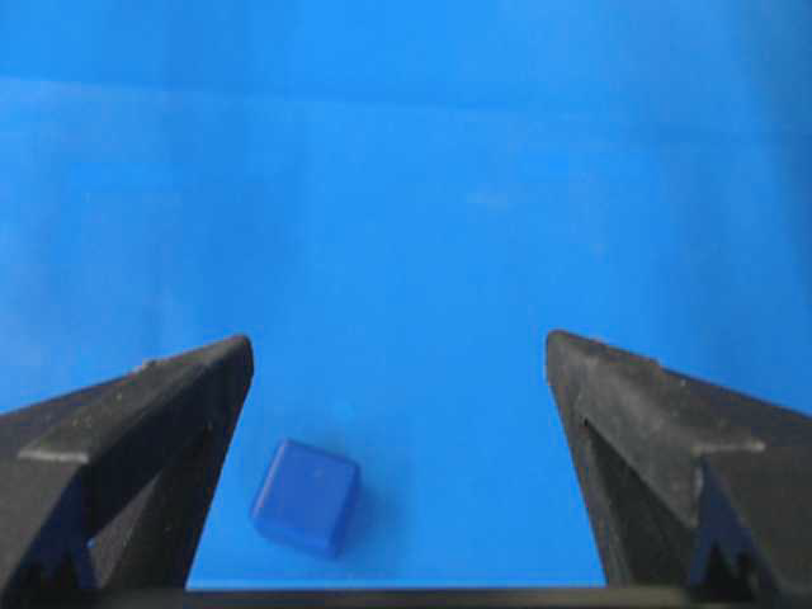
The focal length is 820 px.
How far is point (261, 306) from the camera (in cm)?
44.8
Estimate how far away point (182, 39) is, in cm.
52.4
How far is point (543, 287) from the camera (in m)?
0.464
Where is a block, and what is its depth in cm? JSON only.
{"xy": [305, 497], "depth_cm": 37.1}
